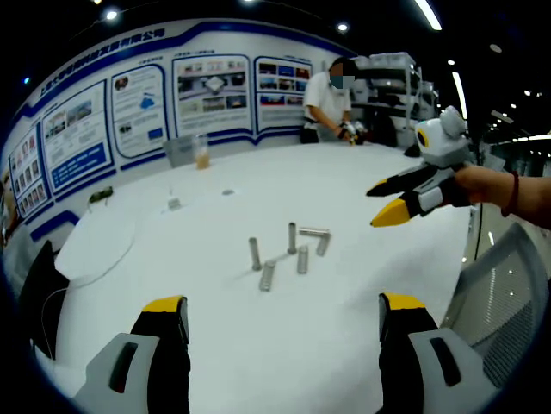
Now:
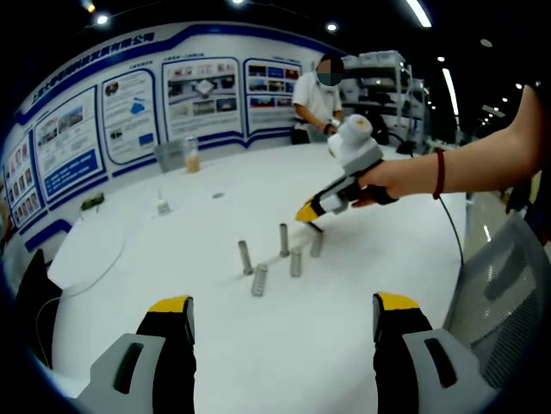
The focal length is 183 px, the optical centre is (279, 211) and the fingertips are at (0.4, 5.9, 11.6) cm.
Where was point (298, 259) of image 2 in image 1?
[305, 256]
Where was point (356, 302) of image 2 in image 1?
[360, 300]
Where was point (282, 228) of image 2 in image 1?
[291, 226]
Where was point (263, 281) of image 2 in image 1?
[270, 276]
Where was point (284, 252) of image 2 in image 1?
[292, 250]
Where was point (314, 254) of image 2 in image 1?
[320, 253]
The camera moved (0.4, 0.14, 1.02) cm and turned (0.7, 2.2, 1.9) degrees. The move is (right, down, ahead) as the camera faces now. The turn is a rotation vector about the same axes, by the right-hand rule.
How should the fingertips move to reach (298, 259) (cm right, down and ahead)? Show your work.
Match in image 1: (305, 256)
Lens distortion: small
With the camera's turn undone = (305, 256) rotated by (-0.7, -2.2, -1.9) degrees = (299, 257)
Parallax in y = 257 − 259 = -2 px, too small to triangulate
Depth by eye ≈ 27.9 cm
Right of the camera ≈ 2.9 cm
Down from the camera ≈ 7.5 cm
Offset = (right, down, depth) − fingertips = (2.9, 7.5, 27.9) − (0.4, 5.9, 11.6) = (2.5, 1.6, 16.3) cm
Is that point where the fingertips would close? no
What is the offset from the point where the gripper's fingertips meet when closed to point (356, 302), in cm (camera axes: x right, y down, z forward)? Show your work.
Match in image 1: (360, 300)
Lens distortion: too large to triangulate
Depth by eye ≈ 20.4 cm
Right of the camera ≈ 10.1 cm
Down from the camera ≈ 11.9 cm
Offset = (right, down, depth) − fingertips = (10.1, 11.9, 20.4) − (0.4, 5.9, 11.6) = (9.7, 6.0, 8.8) cm
Is that point where the fingertips would close? no
